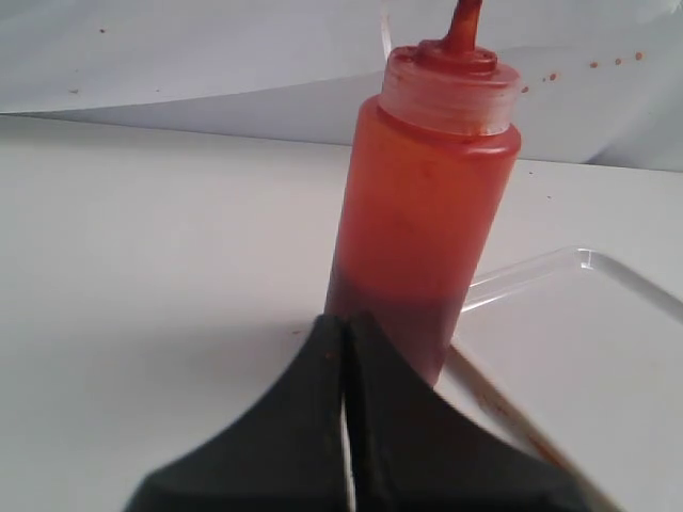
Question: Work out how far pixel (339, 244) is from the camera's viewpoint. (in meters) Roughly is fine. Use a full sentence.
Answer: The z-distance from the camera to pixel (339, 244) is 0.25 meters.

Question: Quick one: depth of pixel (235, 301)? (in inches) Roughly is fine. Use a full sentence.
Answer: The z-distance from the camera to pixel (235, 301) is 13 inches.

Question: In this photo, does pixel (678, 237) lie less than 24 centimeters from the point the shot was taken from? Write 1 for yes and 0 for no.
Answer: 0

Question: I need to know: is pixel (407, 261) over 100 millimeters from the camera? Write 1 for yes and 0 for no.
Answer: 1

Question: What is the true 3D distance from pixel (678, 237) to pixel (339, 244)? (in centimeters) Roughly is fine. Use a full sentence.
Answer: Pixel (678, 237) and pixel (339, 244) are 41 centimeters apart.

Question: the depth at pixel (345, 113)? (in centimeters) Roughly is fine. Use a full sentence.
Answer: In camera coordinates, pixel (345, 113) has a depth of 52 centimeters.

